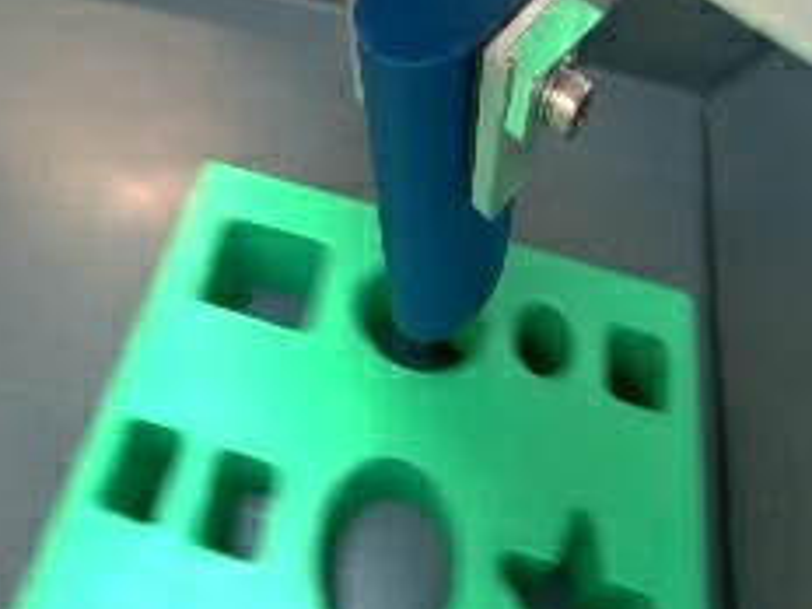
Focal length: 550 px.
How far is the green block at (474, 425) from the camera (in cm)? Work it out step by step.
Physical span ≈ 24.1 cm
Opposite edges: (96, 425), (698, 425)
Span in pixels = 698 − 96 = 602 px
Depth = focal length × physical span ÷ span in pixels = 550 × 24.1 ÷ 602 = 22.0 cm
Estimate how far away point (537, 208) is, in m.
0.323
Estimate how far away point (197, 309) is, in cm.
23.6
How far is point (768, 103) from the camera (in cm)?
30.9
